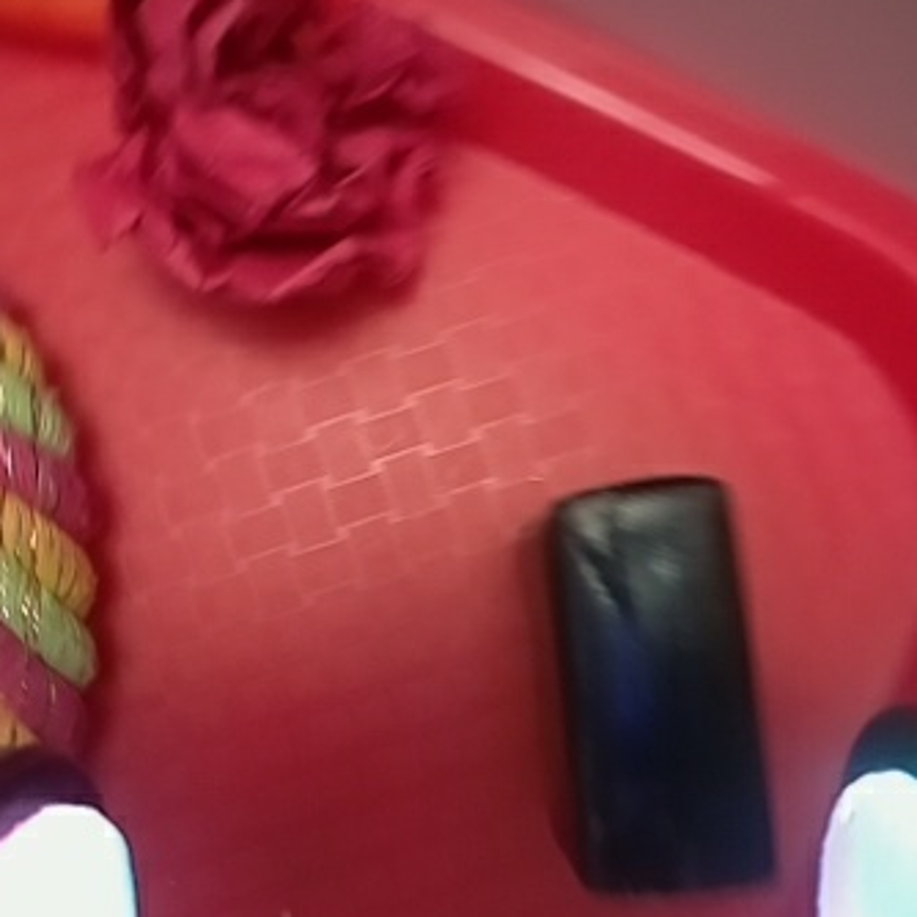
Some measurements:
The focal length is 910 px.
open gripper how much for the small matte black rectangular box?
2.2 cm
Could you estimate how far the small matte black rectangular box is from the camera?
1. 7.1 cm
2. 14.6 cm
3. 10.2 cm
3
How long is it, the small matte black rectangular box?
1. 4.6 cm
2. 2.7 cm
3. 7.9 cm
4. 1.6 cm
1
